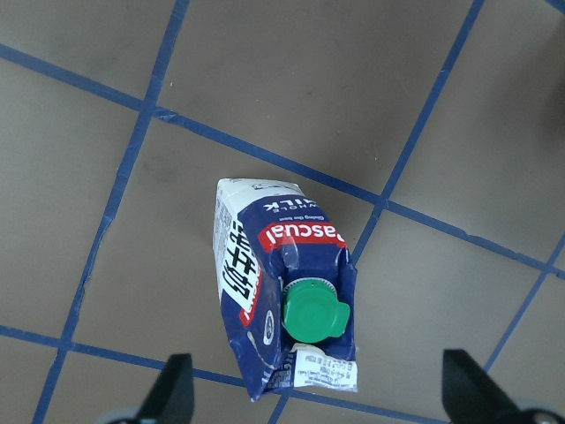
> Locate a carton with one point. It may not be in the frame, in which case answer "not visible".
<288, 297>
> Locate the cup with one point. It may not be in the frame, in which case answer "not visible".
not visible
